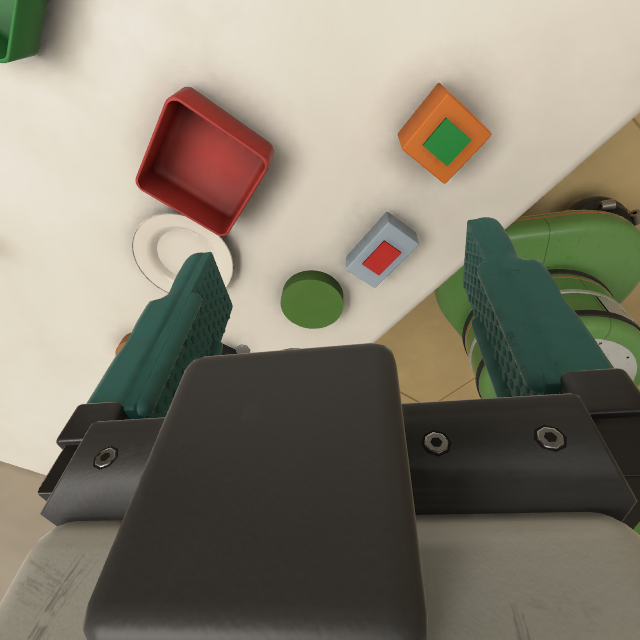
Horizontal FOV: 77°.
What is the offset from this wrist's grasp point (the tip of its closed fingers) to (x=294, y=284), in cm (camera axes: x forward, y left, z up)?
(33.0, 3.8, 2.3)

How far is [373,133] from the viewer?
38.8 centimetres

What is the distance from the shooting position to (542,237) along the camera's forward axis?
99.5cm

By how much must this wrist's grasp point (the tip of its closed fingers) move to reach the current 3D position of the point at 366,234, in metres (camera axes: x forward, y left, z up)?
(0.299, -0.046, 0.077)

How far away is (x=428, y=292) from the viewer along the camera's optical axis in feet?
1.67

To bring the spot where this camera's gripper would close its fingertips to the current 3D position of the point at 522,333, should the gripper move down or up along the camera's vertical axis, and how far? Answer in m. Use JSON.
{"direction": "down", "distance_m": 0.024}

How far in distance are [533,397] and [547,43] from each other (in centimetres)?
39.2

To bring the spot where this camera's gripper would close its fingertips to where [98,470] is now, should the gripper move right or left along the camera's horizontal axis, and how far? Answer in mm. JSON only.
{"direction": "left", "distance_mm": 48}

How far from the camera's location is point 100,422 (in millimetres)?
83

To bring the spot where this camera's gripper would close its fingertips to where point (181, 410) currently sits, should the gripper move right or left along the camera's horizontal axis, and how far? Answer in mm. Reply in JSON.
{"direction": "left", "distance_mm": 25}

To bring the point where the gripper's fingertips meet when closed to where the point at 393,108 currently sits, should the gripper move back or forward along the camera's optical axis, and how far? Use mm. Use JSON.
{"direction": "forward", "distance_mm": 216}

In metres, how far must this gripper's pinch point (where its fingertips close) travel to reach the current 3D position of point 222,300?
0.05

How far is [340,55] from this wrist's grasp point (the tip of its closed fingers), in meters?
0.28

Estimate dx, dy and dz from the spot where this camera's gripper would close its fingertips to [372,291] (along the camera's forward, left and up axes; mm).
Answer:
(355, -60, 16)

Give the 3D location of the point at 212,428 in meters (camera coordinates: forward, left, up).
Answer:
(0.049, 0.013, -0.013)

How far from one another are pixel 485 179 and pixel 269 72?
0.24 m

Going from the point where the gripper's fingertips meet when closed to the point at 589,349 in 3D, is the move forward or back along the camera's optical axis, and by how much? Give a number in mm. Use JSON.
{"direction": "back", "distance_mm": 69}

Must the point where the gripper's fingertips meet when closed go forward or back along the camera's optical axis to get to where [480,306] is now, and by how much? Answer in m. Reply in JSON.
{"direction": "back", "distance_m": 0.025}

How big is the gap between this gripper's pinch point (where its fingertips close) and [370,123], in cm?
28.4

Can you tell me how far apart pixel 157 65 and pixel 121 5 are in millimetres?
47
